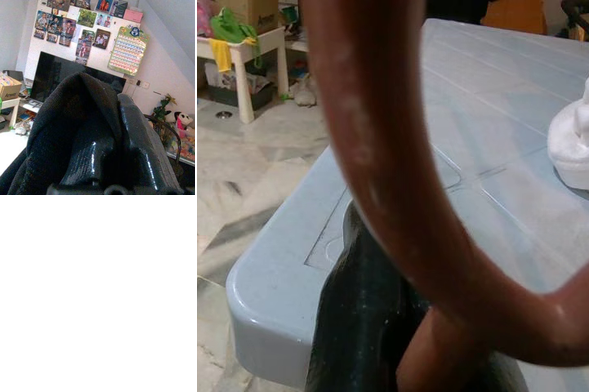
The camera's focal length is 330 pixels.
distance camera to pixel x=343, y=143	5.1 centimetres
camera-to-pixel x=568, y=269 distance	16.3 centimetres
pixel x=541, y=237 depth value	18.1 centimetres
